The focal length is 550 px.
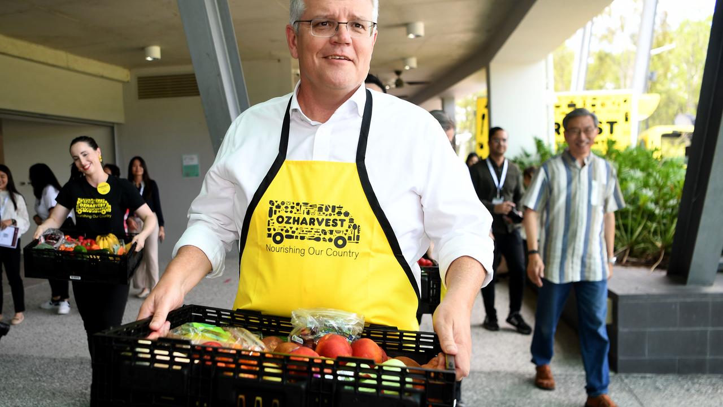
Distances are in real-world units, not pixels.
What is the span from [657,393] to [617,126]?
5160mm

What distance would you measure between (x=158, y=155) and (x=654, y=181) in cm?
879

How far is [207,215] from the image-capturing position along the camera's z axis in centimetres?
170

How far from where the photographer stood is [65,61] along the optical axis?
30.8ft

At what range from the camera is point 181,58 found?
10.2m

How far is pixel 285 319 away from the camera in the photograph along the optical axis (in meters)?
1.53

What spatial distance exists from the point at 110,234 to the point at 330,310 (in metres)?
3.19

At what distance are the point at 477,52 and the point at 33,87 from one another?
8236mm

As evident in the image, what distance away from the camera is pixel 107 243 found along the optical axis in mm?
3992

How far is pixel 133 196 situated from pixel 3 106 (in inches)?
214

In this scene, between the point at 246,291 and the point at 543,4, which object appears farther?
the point at 543,4

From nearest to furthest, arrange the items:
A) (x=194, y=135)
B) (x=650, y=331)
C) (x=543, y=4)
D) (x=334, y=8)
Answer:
(x=334, y=8) < (x=650, y=331) < (x=543, y=4) < (x=194, y=135)

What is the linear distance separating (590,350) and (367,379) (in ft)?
11.2

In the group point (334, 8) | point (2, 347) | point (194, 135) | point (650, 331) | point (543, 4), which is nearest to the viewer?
point (334, 8)

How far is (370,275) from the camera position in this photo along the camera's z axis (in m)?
1.50

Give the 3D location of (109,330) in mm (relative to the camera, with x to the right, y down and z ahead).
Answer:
(-541, 273, 1188)

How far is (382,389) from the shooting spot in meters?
1.00

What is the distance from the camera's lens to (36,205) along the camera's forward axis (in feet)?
21.8

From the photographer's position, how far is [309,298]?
151cm

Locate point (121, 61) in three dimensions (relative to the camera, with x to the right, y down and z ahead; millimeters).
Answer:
(-4458, -2631, 10266)

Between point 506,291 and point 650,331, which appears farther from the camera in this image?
point 506,291

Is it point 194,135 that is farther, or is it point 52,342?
point 194,135

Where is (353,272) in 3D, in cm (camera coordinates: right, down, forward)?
(-2, 18, 149)
